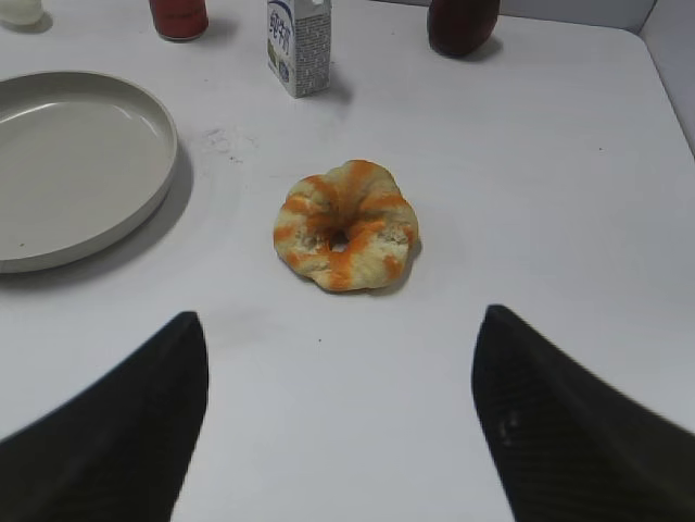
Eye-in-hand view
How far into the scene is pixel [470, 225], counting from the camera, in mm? about 452 millimeters
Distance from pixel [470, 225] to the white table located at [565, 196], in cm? about 9.7 centimeters
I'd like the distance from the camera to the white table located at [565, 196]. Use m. about 0.478 meters
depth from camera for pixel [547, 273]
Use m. about 0.420 meters
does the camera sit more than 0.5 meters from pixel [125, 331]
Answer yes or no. no
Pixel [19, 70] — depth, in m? about 0.568 meters
